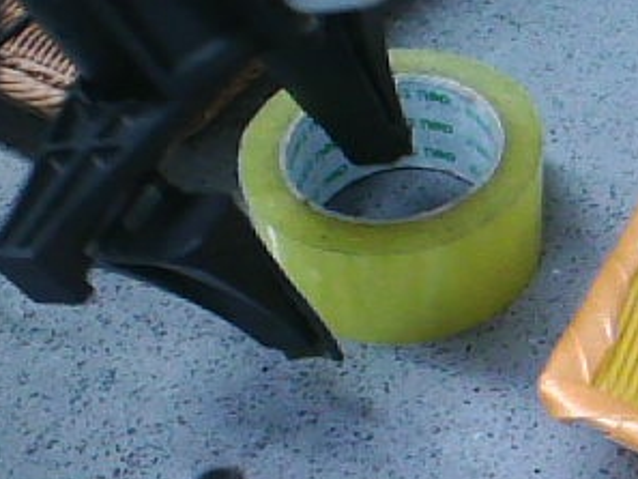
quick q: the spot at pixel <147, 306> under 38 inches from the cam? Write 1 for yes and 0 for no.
1
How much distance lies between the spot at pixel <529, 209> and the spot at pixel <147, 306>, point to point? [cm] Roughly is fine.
Around 15 centimetres.
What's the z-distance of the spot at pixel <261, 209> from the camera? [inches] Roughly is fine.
Roughly 15 inches.
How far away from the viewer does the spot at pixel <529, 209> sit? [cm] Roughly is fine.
About 37 centimetres from the camera.
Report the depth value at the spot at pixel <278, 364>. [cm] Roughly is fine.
Somewhere near 38 centimetres.
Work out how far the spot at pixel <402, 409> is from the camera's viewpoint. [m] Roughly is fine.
It's roughly 0.36 metres from the lens.
